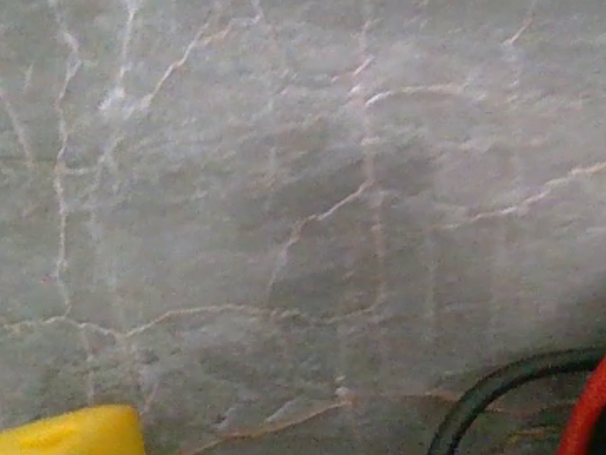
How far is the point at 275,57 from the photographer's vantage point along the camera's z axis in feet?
0.318

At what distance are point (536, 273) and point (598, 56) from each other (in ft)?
0.112

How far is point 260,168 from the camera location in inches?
3.84

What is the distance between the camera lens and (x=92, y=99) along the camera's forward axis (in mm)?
99

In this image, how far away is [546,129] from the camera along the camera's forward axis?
0.095m

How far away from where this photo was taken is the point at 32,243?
0.099 meters

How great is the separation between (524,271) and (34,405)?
7.4 cm

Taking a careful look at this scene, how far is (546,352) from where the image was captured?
0.096 m

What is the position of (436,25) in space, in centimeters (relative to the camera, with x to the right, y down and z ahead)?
(2.0, -3.0, 9.6)

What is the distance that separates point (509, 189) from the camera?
96 mm

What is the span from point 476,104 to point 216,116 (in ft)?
0.126

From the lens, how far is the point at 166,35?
0.098 m

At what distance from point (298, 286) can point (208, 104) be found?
30mm

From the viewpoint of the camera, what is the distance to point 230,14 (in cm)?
9.7

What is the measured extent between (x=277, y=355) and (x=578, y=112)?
57 mm

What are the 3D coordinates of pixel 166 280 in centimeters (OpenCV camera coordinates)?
(-2.0, 0.8, 9.8)

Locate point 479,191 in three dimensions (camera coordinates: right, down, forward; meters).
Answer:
(0.026, -0.005, 0.096)
